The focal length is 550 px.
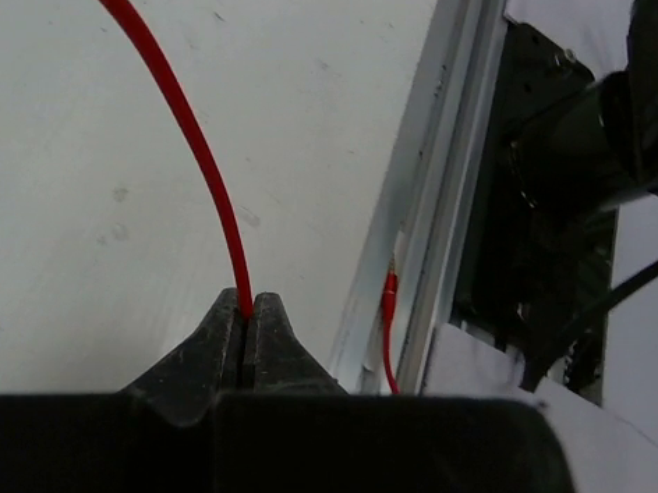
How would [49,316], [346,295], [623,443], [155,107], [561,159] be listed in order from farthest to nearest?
[623,443], [561,159], [346,295], [155,107], [49,316]

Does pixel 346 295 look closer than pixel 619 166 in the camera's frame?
Yes

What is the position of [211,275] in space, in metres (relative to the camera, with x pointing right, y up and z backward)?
(-0.047, -0.011, -0.215)

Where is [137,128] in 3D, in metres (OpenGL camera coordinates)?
(-0.077, 0.048, -0.214)

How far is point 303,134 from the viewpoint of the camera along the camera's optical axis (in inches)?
10.04

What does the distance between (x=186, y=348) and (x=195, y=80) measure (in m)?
0.165

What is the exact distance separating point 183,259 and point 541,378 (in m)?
0.182

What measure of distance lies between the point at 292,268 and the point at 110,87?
0.346 feet

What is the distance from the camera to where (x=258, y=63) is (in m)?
0.252

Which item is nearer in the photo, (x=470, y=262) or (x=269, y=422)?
(x=269, y=422)

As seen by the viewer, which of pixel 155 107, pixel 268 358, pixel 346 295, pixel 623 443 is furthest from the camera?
pixel 623 443

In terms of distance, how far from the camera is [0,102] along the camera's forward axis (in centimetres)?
18.9

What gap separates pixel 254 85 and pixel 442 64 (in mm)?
128

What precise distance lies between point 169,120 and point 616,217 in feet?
0.957

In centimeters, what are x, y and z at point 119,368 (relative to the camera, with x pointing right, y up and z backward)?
(-7.5, -4.4, -18.9)

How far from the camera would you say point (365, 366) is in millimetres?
246

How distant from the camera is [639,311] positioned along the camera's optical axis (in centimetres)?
36.1

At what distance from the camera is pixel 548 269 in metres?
0.309

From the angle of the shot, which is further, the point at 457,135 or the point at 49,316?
the point at 457,135

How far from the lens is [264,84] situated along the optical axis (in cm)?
25.1

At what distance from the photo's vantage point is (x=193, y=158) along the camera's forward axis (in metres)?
0.223

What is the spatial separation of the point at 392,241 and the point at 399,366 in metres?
0.060

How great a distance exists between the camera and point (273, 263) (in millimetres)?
231
